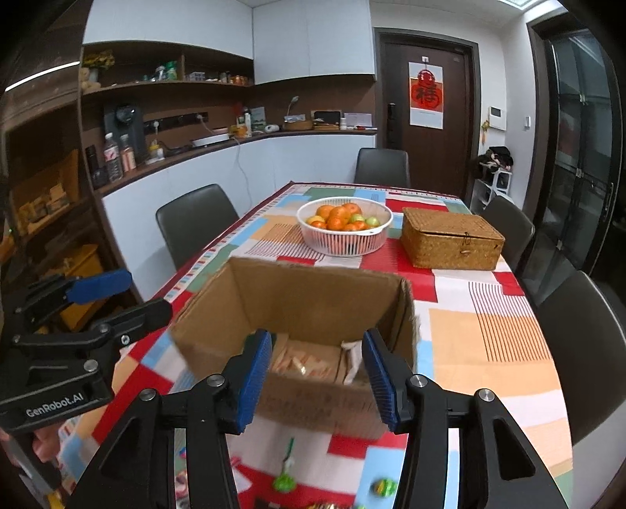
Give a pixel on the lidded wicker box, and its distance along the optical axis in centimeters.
(452, 239), 48 cm
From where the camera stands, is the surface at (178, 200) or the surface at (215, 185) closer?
The surface at (178, 200).
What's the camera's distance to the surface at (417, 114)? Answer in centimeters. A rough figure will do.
178 cm.
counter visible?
Yes.
